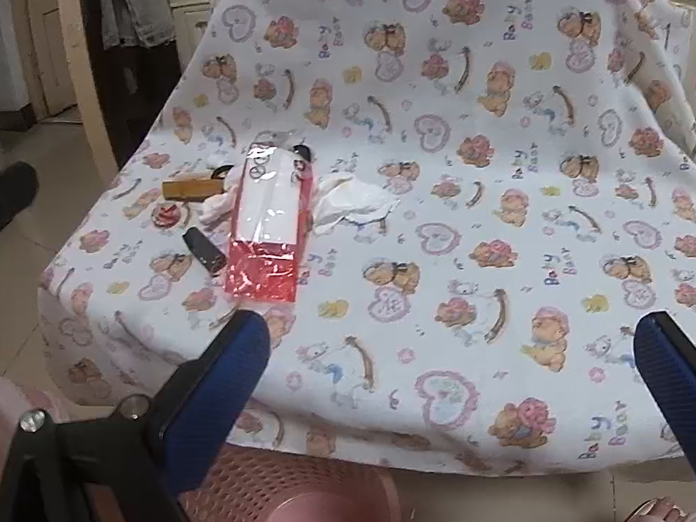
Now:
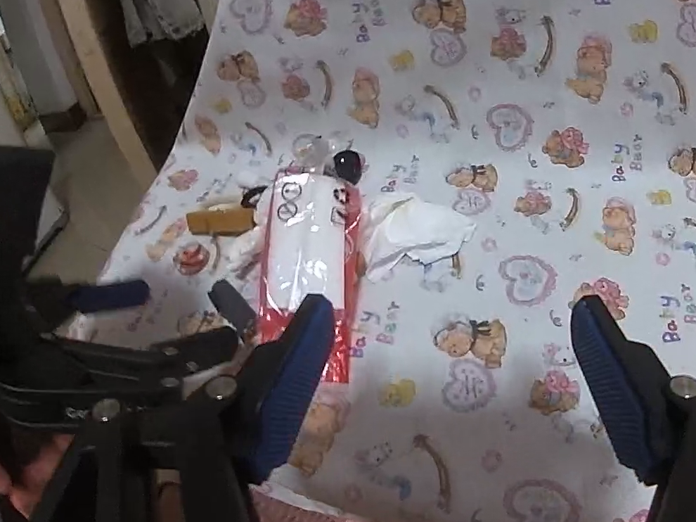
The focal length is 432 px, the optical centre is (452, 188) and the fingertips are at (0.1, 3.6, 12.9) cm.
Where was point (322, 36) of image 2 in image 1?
[292, 49]
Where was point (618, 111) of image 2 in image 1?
[518, 123]
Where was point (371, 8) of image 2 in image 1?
[333, 30]
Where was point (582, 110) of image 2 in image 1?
[489, 122]
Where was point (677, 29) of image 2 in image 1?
[566, 60]
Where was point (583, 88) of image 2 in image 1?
[491, 104]
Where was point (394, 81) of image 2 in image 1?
[344, 91]
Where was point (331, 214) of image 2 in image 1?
[291, 177]
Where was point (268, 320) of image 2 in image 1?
[235, 247]
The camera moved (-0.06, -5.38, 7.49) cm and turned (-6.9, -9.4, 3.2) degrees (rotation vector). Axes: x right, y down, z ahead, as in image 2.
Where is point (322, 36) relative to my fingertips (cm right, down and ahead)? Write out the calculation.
Same point in image 1: (292, 49)
Lens distortion: too large to triangulate
Depth: about 29.3 cm
Right of the camera: about -9.6 cm
Down from the camera: about -11.2 cm
From the fingertips = (right, down, depth) - fingertips = (-9.6, -11.2, 29.3) - (0.1, 3.6, 12.9) = (-9.7, -14.8, 16.4) cm
Between the fingers? no
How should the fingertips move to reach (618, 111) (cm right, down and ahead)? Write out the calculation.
Same point in image 1: (518, 123)
Lens distortion: too large to triangulate
Depth: about 28.3 cm
Right of the camera: about 11.6 cm
Down from the camera: about -5.4 cm
From the fingertips = (right, down, depth) - fingertips = (11.6, -5.4, 28.3) - (0.1, 3.6, 12.9) = (11.5, -9.0, 15.4) cm
Between the fingers? no
